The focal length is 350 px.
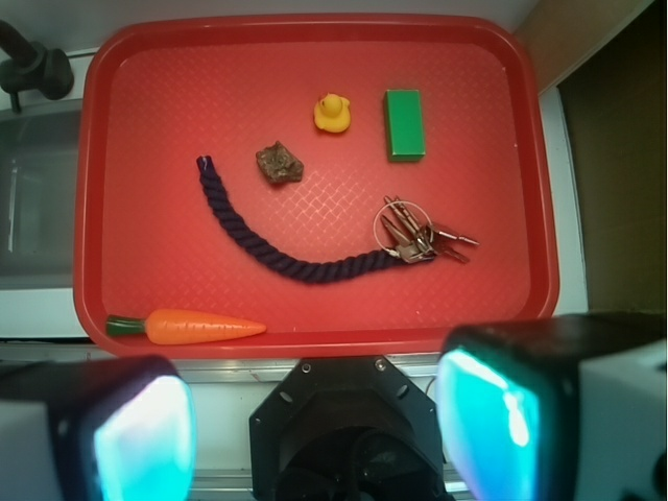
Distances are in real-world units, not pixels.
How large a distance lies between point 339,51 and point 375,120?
7.8 cm

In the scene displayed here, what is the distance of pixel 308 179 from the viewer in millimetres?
310

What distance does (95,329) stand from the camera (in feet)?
0.929

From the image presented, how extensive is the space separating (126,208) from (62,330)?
0.425 ft

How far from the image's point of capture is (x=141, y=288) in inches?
11.81

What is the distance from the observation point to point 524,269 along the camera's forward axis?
0.998 ft

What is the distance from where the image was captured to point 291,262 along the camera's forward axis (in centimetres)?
30.0

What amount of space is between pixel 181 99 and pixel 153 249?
0.144 m

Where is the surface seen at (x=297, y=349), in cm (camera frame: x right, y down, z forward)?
(-1.6, 7.6, 28.0)

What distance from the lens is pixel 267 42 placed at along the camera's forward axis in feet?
1.063

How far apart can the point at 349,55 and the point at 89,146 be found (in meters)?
0.256

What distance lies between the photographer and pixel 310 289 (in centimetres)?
30.1

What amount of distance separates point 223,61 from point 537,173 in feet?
1.016

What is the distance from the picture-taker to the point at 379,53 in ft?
1.060

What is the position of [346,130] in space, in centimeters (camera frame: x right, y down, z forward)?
(2.6, -11.4, 31.4)

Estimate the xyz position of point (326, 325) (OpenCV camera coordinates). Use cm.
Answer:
(0.8, 6.0, 29.8)

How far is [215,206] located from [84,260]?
123mm

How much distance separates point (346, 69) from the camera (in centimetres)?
32.0
